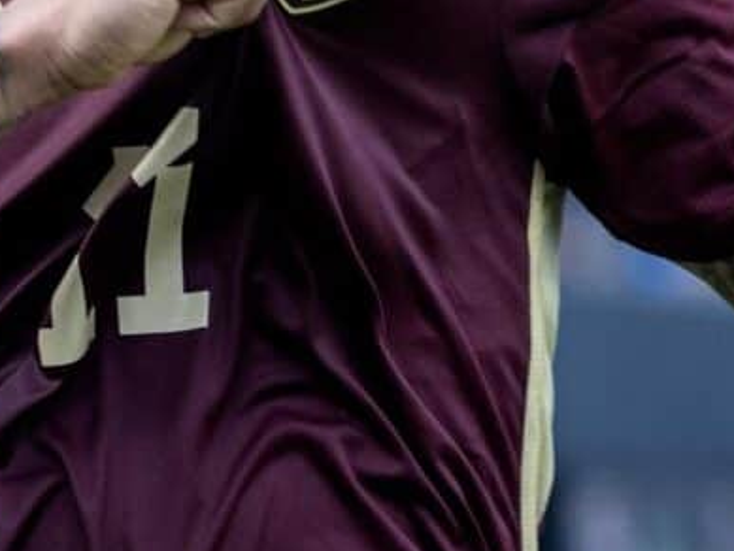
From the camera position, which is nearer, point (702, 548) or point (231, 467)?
point (231, 467)

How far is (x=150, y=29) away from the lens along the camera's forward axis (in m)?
4.64

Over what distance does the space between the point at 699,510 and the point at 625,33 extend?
26.1 m

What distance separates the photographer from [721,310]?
2657cm

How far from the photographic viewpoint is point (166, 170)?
5229 millimetres

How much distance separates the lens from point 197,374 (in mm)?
5166

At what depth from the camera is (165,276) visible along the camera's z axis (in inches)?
205

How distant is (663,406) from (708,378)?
2.27 ft

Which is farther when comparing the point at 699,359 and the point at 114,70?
the point at 699,359

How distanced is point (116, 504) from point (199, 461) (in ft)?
0.26

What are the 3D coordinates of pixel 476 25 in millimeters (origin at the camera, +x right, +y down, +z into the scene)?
(95, -218, 5359)

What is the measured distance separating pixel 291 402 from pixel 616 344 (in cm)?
2041

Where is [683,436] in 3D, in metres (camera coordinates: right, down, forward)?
(1.37, 0.70, 26.64)

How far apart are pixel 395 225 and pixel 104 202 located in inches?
9.9

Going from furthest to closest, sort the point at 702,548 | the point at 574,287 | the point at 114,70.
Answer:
the point at 702,548 → the point at 574,287 → the point at 114,70

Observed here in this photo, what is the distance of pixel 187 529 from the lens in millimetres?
5079

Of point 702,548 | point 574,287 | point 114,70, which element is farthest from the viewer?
point 702,548

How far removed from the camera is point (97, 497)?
509 cm

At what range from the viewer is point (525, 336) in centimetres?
548

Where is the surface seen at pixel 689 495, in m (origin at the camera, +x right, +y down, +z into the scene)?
(1.64, 1.12, 31.25)

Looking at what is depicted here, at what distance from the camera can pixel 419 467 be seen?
5.20 metres

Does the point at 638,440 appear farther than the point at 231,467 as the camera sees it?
Yes

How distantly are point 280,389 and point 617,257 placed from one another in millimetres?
22624
